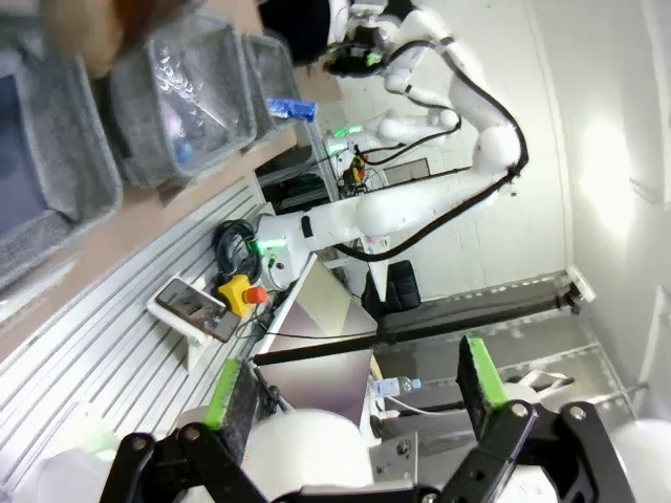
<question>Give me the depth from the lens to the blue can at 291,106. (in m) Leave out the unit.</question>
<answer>0.844</answer>
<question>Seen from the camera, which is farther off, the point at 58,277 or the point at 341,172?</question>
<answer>point at 341,172</answer>
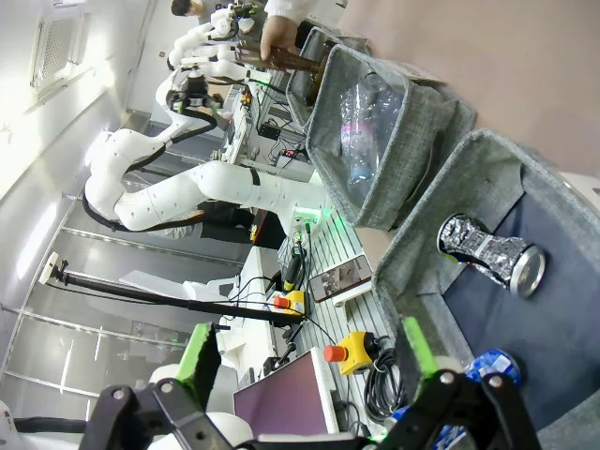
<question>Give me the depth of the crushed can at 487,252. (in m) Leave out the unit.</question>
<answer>0.286</answer>
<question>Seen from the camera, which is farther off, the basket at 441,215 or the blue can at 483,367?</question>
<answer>basket</answer>
